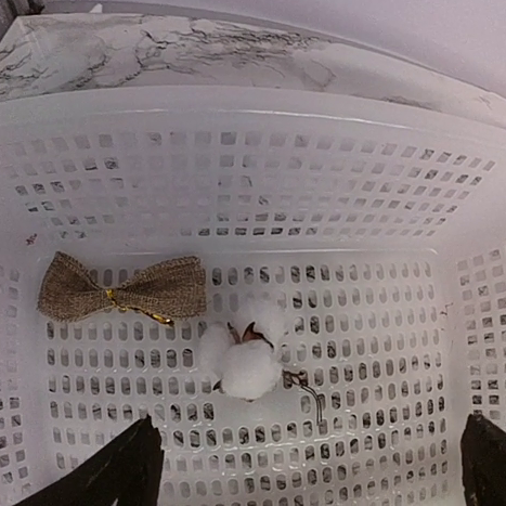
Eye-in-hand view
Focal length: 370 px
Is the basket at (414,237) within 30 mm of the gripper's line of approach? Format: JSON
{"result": false}

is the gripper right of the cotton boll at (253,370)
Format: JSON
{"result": true}

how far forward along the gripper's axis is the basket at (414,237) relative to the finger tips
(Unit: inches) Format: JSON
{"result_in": 6.3}

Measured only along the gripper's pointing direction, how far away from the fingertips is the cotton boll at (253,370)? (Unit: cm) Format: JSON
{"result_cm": 6.3}

